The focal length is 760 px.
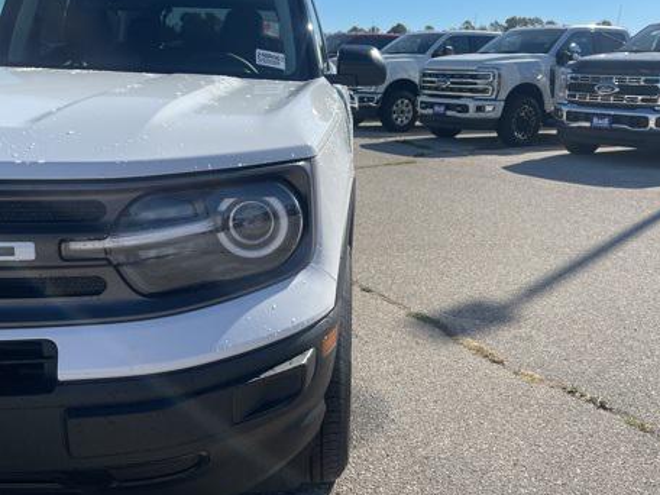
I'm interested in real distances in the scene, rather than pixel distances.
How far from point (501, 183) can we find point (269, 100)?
6.40 meters

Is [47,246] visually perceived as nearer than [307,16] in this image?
Yes

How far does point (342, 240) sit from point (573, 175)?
297 inches

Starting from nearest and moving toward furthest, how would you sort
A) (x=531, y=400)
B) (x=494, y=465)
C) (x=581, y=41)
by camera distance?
1. (x=494, y=465)
2. (x=531, y=400)
3. (x=581, y=41)

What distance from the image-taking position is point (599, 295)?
465 cm

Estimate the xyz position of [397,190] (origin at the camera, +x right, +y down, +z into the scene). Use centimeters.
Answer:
(72, -61, 809)

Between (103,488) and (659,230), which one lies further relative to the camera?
(659,230)

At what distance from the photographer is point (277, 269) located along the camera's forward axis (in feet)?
6.23

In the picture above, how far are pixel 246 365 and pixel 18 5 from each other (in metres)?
2.71

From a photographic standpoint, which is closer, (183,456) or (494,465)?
(183,456)

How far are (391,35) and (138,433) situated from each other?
1963 cm

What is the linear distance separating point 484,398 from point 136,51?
211 cm

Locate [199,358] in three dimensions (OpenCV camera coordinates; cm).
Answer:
(-29, 25, 173)

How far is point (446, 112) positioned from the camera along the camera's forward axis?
11924 mm

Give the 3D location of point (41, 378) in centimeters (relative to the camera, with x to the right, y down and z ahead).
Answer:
(-63, 29, 171)

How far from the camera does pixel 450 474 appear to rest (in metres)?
2.72

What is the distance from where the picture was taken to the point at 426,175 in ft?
29.5

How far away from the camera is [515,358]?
3.71 metres

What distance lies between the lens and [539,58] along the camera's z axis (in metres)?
11.7

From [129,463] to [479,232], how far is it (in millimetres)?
4813

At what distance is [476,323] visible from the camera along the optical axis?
419 cm

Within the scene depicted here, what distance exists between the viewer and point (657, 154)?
11.5 metres

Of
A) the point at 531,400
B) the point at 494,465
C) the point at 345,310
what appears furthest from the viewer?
the point at 531,400
